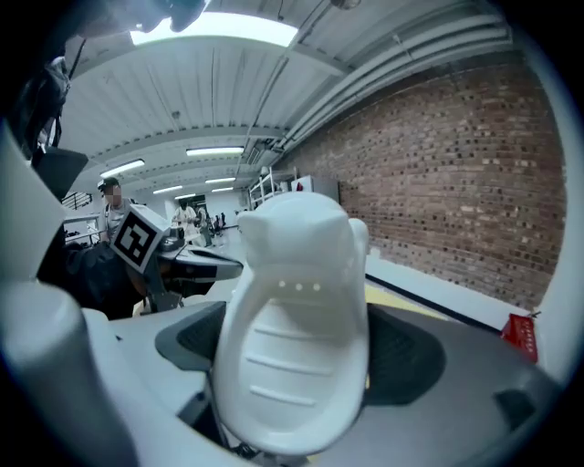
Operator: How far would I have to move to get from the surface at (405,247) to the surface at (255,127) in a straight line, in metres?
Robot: 3.185 metres
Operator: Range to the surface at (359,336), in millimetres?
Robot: 79 millimetres
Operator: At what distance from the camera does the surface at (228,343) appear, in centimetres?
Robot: 7.9 centimetres
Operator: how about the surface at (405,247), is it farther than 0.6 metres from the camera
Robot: Yes
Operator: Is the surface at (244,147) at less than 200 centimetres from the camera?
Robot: No
